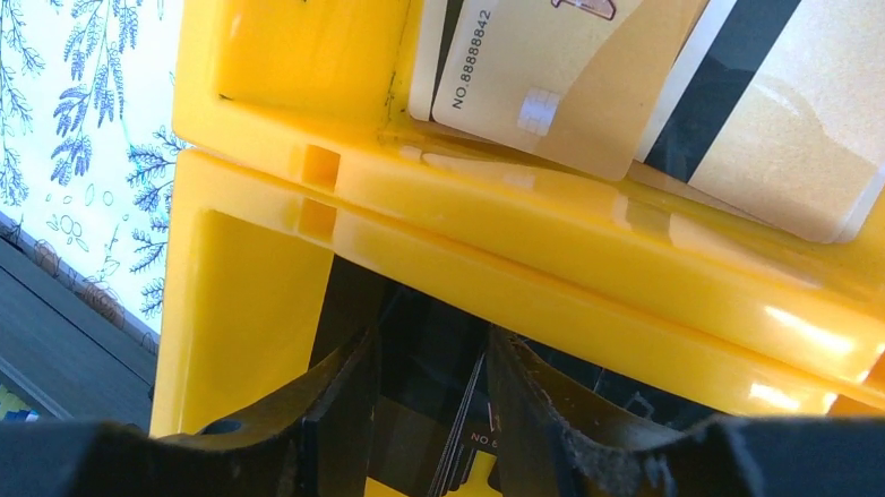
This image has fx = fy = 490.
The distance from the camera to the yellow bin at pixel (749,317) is 6.8 centimeters.
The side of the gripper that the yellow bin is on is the right.
